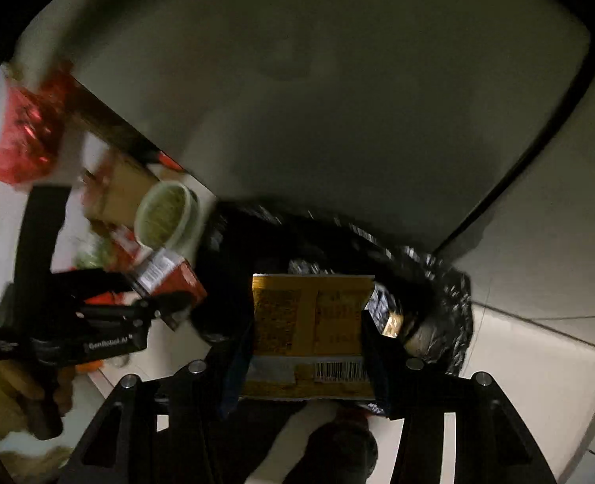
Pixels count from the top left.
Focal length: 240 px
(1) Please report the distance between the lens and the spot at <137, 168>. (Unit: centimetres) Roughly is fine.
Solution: It's 83 centimetres away.
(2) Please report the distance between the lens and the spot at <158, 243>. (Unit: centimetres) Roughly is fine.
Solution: It's 85 centimetres away.
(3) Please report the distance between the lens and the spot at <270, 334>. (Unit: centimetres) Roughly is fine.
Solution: It's 11 centimetres away.
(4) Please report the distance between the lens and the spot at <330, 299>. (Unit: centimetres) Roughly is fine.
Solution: It's 12 centimetres away.
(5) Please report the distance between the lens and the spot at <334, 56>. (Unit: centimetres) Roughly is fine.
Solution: It's 9 centimetres away.
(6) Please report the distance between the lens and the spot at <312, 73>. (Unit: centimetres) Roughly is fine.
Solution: It's 11 centimetres away.
